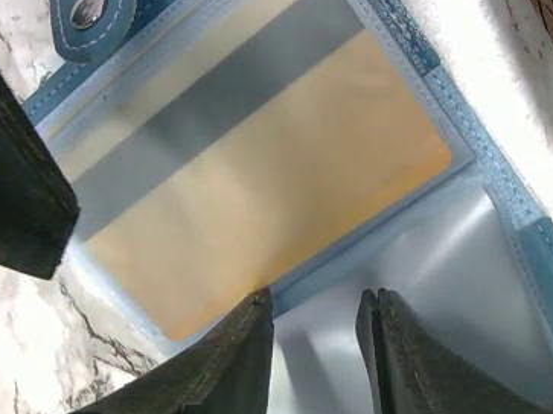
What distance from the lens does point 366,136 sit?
0.433 ft

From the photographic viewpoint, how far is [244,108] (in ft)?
0.45

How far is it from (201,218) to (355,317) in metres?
0.04

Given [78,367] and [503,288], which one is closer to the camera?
[503,288]

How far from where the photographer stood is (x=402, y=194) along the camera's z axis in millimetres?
133

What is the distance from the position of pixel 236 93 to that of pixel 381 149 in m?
0.04

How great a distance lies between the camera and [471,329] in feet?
0.45

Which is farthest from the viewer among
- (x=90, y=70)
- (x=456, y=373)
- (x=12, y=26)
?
(x=12, y=26)

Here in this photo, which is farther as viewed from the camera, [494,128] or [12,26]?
[12,26]

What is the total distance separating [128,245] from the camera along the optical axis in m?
0.15

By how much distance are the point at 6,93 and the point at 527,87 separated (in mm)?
107

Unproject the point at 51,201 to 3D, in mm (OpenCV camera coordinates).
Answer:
(-34, -1, 96)

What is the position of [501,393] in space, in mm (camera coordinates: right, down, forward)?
(31, 26, 79)

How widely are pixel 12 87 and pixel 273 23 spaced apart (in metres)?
0.09

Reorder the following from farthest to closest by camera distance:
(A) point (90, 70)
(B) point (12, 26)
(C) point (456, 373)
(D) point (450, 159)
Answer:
(B) point (12, 26) > (A) point (90, 70) > (D) point (450, 159) > (C) point (456, 373)

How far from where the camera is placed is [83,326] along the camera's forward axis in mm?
181

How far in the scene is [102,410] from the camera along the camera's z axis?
0.08m

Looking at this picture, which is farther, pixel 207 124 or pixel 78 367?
pixel 78 367

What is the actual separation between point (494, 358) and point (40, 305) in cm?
13.1

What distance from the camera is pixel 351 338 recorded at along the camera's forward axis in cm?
14.9

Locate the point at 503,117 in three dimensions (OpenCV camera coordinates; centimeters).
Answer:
(5.4, -2.1, 13.7)

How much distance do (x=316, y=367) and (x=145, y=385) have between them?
6.9cm

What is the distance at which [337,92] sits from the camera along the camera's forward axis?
0.432ft
